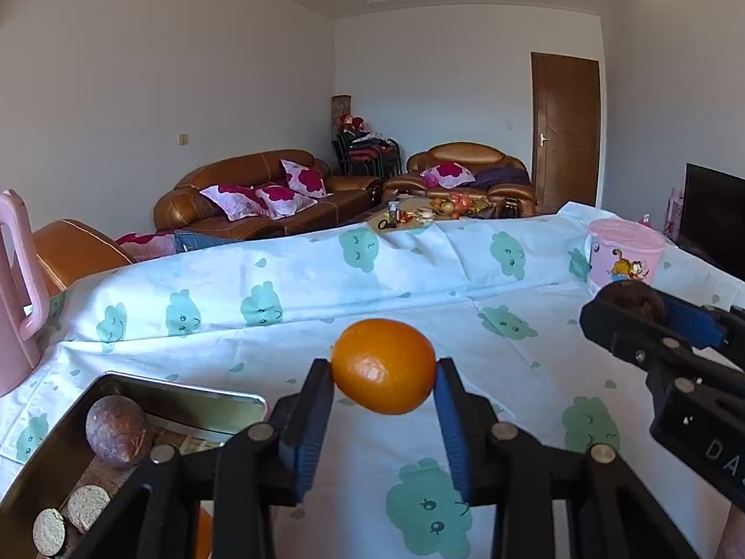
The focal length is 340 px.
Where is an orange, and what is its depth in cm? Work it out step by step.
Position in the image: (381, 359)
Edges: (331, 359), (434, 373)
Apparent span = sqrt((434 - 331)^2 + (373 - 359)^2) = 104 px
Actual span: about 3.6 cm
Depth = focal length * actual span / apparent span = 340 * 3.6 / 104 = 11.8 cm
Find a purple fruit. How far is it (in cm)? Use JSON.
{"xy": [116, 426], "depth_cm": 14.2}
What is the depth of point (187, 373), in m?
0.25
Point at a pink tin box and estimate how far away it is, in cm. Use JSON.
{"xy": [625, 250], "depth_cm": 29.1}
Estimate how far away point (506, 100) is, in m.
3.42
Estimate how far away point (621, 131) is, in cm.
271.0
